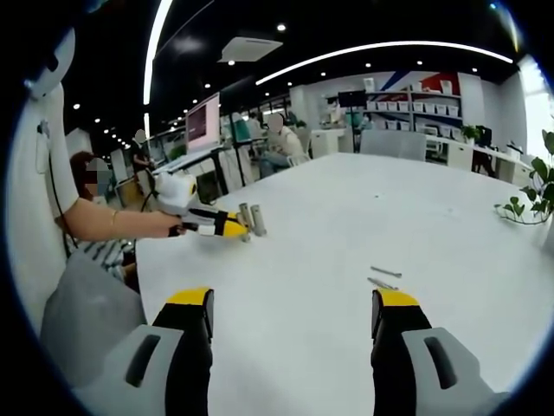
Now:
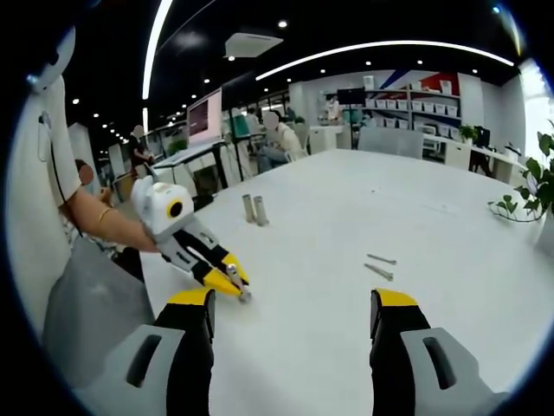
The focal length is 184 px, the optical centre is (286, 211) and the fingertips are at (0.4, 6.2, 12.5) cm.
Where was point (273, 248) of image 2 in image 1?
[271, 259]
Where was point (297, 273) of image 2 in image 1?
[296, 285]
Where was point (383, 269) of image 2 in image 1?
[388, 283]
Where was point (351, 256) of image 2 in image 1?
[352, 265]
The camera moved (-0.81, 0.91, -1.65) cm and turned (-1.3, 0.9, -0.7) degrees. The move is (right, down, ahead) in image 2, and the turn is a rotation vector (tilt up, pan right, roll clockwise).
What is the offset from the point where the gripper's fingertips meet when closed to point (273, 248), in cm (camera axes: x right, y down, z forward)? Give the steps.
Match in image 1: (271, 259)
Lens distortion: small
With the camera's turn undone = (271, 259) rotated by (1.3, -0.9, 0.7) degrees = (268, 254)
Parallax in y = 254 - 248 = 6 px, too small to triangulate
Estimated depth ≈ 33.1 cm
Right of the camera ≈ -2.5 cm
Down from the camera ≈ 6.8 cm
Offset = (right, down, depth) - fingertips = (-2.5, 6.8, 33.1) - (0.4, 6.2, 12.5) = (-2.9, 0.6, 20.6) cm
Between the fingers? no
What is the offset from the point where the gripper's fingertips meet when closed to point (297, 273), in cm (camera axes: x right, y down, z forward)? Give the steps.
Match in image 1: (296, 285)
Lens distortion: small
With the camera's turn undone = (296, 285) rotated by (1.3, -0.9, 0.7) degrees = (292, 280)
Parallax in y = 280 - 273 = 7 px, too small to triangulate
Estimated depth ≈ 27.0 cm
Right of the camera ≈ 1.6 cm
Down from the camera ≈ 9.5 cm
Offset = (right, down, depth) - fingertips = (1.6, 9.5, 27.0) - (0.4, 6.2, 12.5) = (1.2, 3.3, 14.5) cm
Between the fingers? no
